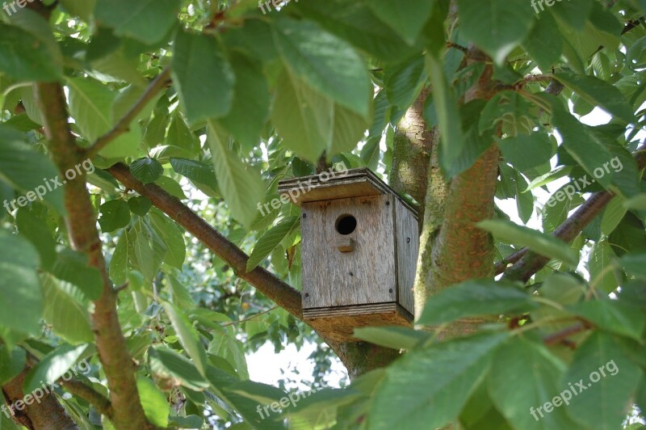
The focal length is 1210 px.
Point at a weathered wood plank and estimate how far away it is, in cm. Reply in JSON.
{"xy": [354, 264], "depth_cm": 204.4}
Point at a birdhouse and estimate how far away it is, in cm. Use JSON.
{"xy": [354, 250], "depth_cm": 205.6}
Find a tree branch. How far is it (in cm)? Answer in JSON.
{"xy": [214, 241], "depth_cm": 200.0}
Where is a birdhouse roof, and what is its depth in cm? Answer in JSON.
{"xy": [337, 187], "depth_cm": 201.5}
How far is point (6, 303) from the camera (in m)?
1.101
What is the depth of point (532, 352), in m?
1.132
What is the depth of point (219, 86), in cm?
113.2
